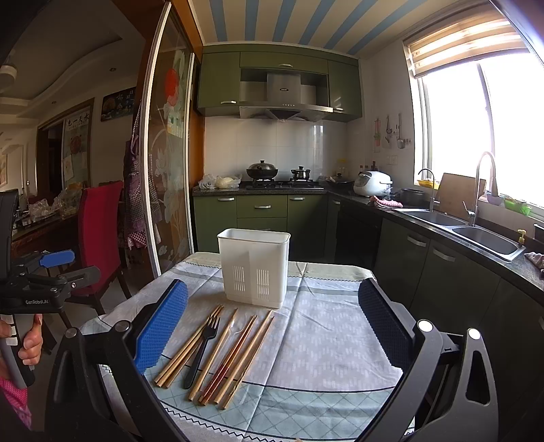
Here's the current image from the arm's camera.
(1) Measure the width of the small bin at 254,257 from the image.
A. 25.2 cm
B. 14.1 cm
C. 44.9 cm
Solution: B
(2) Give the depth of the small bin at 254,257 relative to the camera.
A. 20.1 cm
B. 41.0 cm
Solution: B
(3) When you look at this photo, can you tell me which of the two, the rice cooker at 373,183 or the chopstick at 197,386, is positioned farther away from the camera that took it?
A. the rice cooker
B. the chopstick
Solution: A
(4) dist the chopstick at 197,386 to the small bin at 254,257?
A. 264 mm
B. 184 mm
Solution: A
